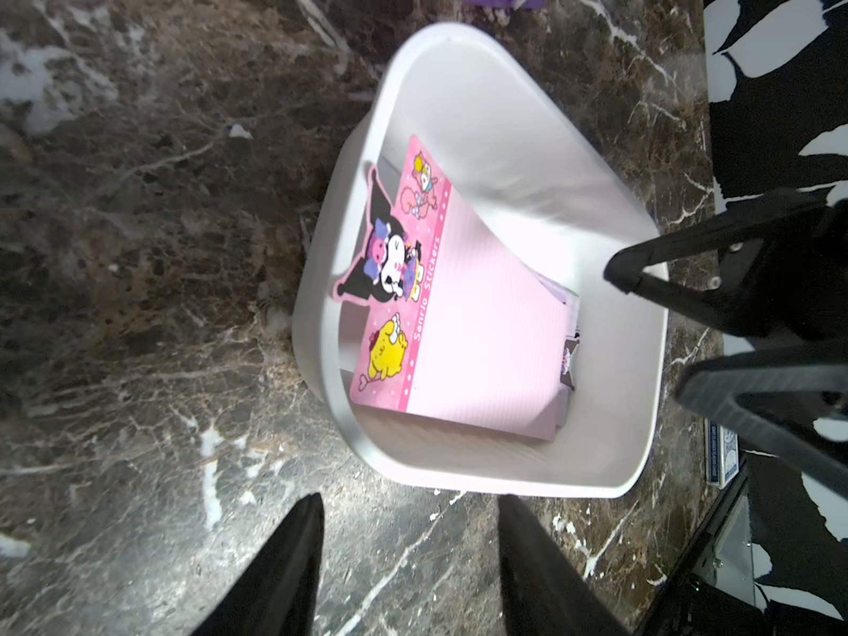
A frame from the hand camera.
My fingers vs the white storage box near (x=459, y=96): how far apart, left to right?
Options: left: 26 millimetres | right: 26 millimetres
Answer: right: 26 millimetres
How far is the long pastel gradient sticker sheet near (x=469, y=325) displaced sideways from the gripper fingers?
Options: left: 41 millimetres | right: 41 millimetres
Answer: right: 41 millimetres
would 200 millimetres of forward travel leave the gripper short of the long pastel gradient sticker sheet near (x=469, y=325)
Options: Yes | No
Answer: No
How far forward until the jaws are level with the white storage box near (x=459, y=96)?
Options: 124 millimetres | 76 millimetres
Answer: 124 millimetres
